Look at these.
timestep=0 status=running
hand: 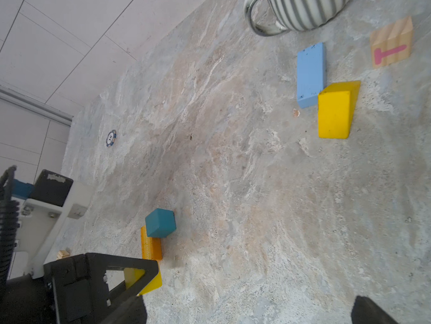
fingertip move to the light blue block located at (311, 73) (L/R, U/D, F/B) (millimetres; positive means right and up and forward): (+72, +87, +194)
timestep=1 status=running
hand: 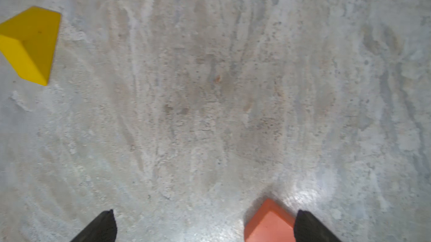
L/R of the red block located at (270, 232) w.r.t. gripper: right
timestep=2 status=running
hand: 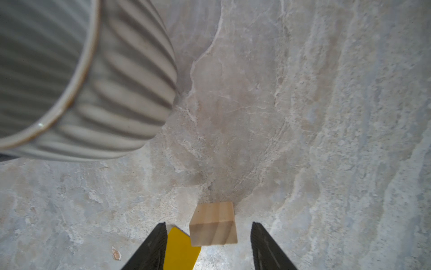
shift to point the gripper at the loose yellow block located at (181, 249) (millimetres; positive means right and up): (-20, -36)
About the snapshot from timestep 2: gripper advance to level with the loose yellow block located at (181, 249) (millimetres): 12
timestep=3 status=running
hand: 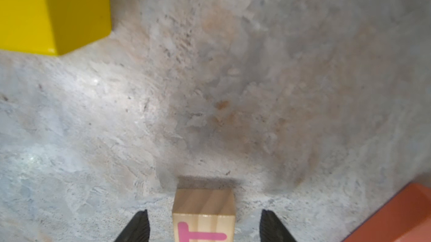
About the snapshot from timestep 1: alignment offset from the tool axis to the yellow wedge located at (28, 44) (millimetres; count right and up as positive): (-127, +57)
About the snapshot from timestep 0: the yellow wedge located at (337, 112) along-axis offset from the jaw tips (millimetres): 147
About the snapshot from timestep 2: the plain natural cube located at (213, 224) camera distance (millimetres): 96
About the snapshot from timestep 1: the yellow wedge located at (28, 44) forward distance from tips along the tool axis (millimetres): 95
